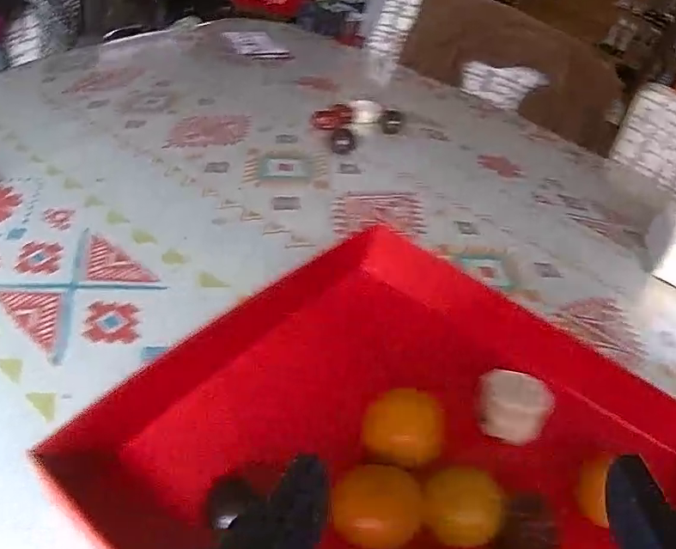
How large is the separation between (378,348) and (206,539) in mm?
140

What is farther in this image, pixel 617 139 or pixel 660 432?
pixel 617 139

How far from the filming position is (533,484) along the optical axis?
0.737ft

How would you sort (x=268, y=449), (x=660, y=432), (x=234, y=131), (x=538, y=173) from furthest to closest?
(x=538, y=173)
(x=234, y=131)
(x=660, y=432)
(x=268, y=449)

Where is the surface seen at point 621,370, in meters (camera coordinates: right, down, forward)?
(0.153, 0.052, 0.254)

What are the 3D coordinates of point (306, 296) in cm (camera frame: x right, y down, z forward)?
(-1.8, 1.2, 29.2)

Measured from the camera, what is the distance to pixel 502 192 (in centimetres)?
48.5

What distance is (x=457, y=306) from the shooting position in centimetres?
30.4

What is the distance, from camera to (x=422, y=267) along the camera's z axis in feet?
1.016

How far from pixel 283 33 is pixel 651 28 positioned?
3.218 m

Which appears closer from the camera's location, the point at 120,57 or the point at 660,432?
the point at 660,432

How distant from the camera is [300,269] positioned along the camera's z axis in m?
0.272

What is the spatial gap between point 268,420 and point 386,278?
0.427ft

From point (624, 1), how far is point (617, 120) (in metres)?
3.208

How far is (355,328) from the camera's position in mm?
291

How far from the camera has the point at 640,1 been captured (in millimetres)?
3048

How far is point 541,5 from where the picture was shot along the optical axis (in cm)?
329.1

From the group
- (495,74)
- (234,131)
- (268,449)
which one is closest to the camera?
(268,449)

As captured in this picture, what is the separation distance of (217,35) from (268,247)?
21.32 inches

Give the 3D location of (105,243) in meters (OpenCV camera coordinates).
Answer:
(-0.150, -0.022, 0.314)

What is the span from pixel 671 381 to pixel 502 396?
170 millimetres

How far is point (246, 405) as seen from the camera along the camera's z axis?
0.777 feet

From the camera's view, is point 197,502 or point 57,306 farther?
point 57,306
